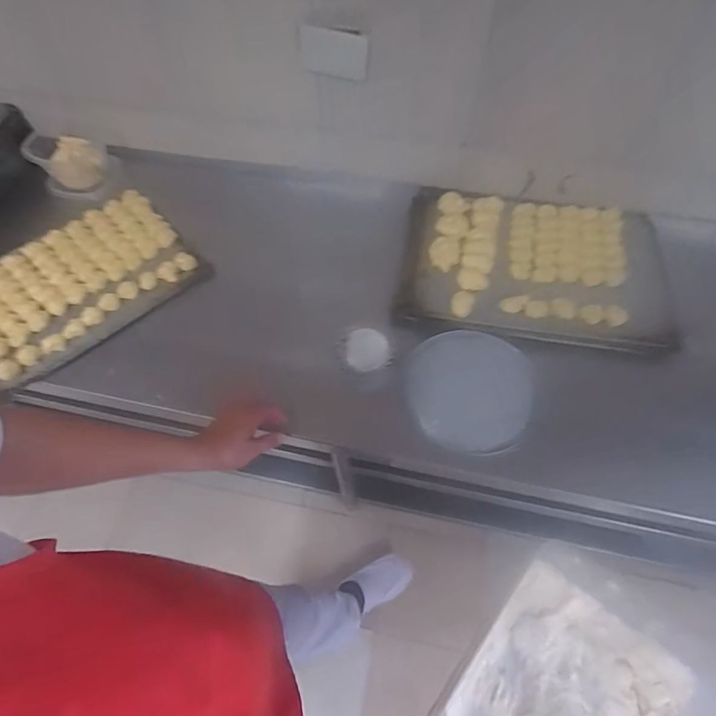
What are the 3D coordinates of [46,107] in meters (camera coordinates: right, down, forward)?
(-0.740, -0.595, 1.061)

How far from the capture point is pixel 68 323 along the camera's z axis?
84.3 centimetres

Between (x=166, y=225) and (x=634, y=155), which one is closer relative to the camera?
(x=634, y=155)

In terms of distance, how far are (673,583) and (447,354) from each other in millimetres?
1159

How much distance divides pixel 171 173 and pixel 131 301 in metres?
0.425

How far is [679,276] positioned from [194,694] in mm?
1133

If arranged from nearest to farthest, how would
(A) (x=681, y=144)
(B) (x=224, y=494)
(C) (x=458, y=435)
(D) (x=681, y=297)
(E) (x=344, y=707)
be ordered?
(C) (x=458, y=435)
(A) (x=681, y=144)
(D) (x=681, y=297)
(E) (x=344, y=707)
(B) (x=224, y=494)

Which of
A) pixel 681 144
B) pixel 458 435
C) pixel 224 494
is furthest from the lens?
pixel 224 494

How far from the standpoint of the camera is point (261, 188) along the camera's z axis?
110.8 centimetres

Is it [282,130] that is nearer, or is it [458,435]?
[458,435]

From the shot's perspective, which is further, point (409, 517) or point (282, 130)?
point (409, 517)

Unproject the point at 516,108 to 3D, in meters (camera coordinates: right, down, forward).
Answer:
(0.307, -0.485, 0.868)

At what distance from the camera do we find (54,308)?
2.831 ft

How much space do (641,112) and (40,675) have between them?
107.9 cm

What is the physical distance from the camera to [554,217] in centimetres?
91.7

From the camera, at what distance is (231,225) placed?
1184 millimetres

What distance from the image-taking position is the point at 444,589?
4.025 feet

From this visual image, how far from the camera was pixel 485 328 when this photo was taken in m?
0.792

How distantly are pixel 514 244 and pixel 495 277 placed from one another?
0.327 ft

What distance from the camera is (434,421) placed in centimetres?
72.4

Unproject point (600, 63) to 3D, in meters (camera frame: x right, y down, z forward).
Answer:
(0.430, -0.521, 0.792)

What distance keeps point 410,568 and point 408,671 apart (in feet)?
0.822

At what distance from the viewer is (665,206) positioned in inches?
35.70
